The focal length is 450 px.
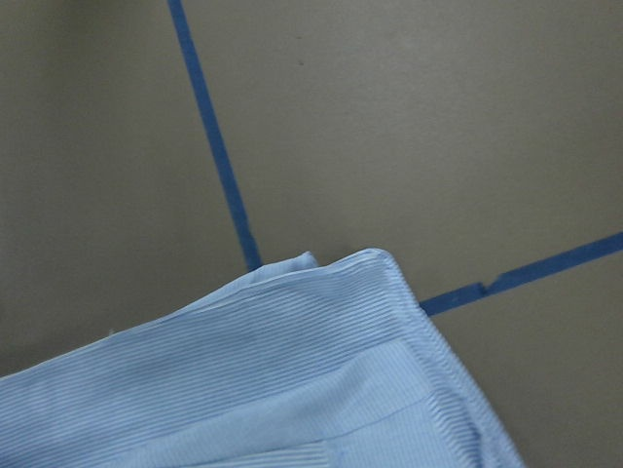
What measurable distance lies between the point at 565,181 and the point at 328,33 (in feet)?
0.606

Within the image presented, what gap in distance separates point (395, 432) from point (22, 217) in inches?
11.20

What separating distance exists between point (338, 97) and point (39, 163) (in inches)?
8.64

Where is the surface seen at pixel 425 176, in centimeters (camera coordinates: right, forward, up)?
(7.2, 28.7, 3.5)

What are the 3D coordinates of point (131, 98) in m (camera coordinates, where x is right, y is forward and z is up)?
(-0.130, 0.323, 0.096)

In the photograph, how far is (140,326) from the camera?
0.282 metres

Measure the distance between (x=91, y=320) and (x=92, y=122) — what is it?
0.141 meters

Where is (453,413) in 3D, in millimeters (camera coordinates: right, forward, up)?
(73, 233, -94)

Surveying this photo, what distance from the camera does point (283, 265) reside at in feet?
0.915

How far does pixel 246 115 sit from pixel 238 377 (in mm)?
172

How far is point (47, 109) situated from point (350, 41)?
0.750 feet

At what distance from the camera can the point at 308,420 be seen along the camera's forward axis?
0.252m

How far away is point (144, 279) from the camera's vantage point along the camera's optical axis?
0.294 meters

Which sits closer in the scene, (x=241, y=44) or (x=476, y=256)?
(x=476, y=256)

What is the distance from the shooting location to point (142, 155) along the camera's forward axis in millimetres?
313

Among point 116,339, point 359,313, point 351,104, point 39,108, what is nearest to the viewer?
point 359,313

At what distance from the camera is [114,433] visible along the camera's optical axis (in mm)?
270

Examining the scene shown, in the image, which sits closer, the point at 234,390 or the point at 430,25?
the point at 234,390

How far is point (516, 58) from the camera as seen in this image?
11.72 inches

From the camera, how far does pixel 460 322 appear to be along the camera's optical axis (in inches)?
10.46

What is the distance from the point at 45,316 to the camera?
0.298 meters

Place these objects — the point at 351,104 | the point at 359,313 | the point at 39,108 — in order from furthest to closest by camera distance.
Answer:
the point at 39,108, the point at 351,104, the point at 359,313
